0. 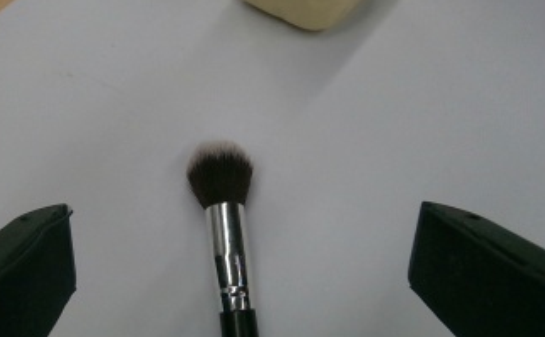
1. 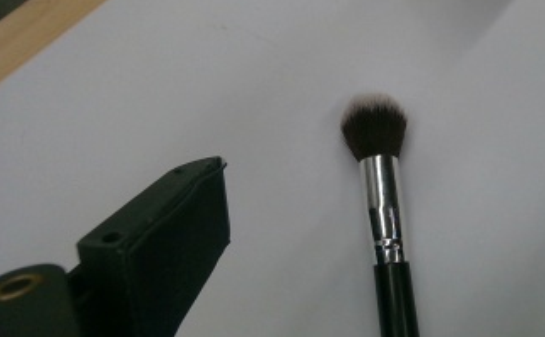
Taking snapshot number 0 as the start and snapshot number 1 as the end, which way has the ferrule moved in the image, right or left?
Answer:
right
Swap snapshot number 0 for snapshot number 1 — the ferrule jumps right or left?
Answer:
right
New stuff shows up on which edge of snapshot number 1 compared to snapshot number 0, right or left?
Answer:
left
